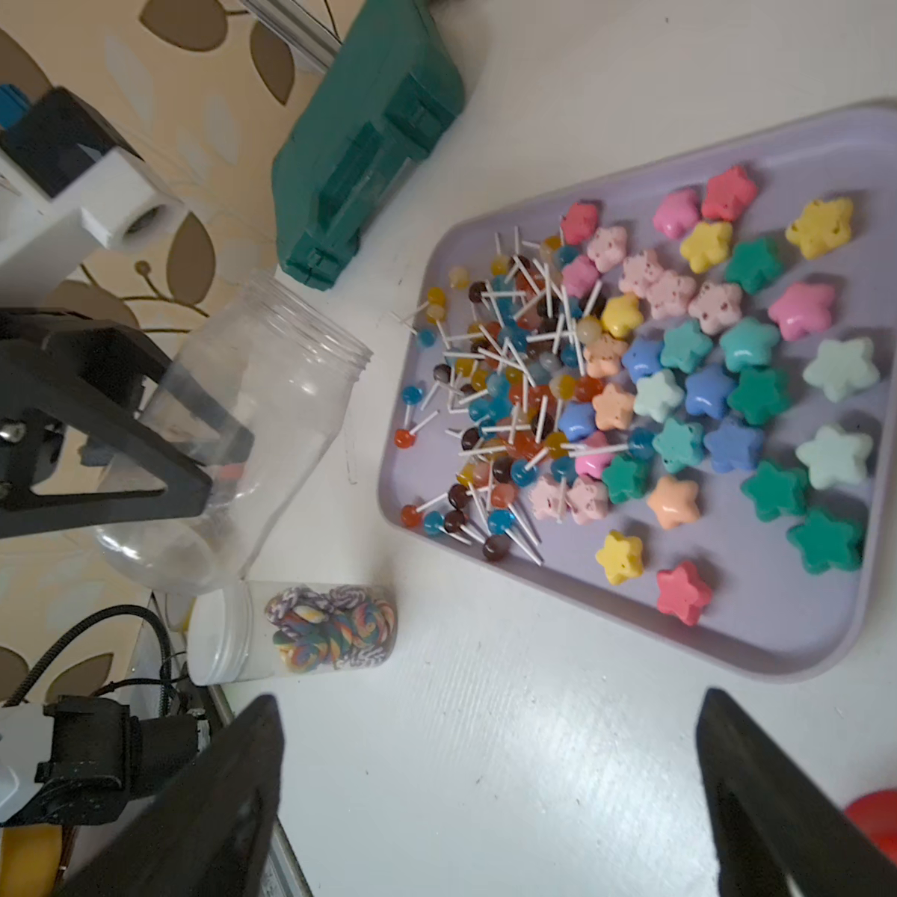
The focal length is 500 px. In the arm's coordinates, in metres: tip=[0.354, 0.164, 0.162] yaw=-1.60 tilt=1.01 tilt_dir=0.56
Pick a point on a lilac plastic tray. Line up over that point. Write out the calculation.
Lilac plastic tray: pixel (780, 624)
Where the gripper would land: (727, 670)
Offset right in the image ~ 0.019 m
Offset up in the image ~ 0.017 m
Image right, in the arm's axes = (cos(yaw), sin(yaw)) = (cos(-1.60), sin(-1.60)) = (-0.029, -1.000)
Image up, in the arm's axes = (-sin(yaw), cos(yaw)) = (1.000, -0.029)
Move = offset right * image right + offset up * image up = 0.019 * (-0.029, -1.000) + 0.017 * (1.000, -0.029) = (0.016, -0.019) m
Target = tip + move = (0.354, 0.164) + (0.016, -0.019) = (0.370, 0.145) m
Distance to move = sqrt(0.016**2 + (-0.019)**2) = 0.025 m
Already lined up (within 0.02 m)? 0.025 >= 0.02, so no
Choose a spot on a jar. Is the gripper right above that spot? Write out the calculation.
Jar: pixel (277, 365)
Where the gripper would land: (727, 670)
Offset right in the image ~ -0.136 m
Offset up in the image ~ 0.119 m
Image right, in the arm's axes = (cos(yaw), sin(yaw)) = (cos(-1.60), sin(-1.60)) = (-0.029, -1.000)
Image up, in the arm's axes = (-sin(yaw), cos(yaw)) = (1.000, -0.029)
Move = offset right * image right + offset up * image up = -0.136 * (-0.029, -1.000) + 0.119 * (1.000, -0.029) = (0.123, 0.133) m
Target = tip + move = (0.354, 0.164) + (0.123, 0.133) = (0.477, 0.297) m
Distance to move = sqrt(0.123**2 + 0.133**2) = 0.181 m
Lined up (within 0.02 m)? 0.181 >= 0.02, so no
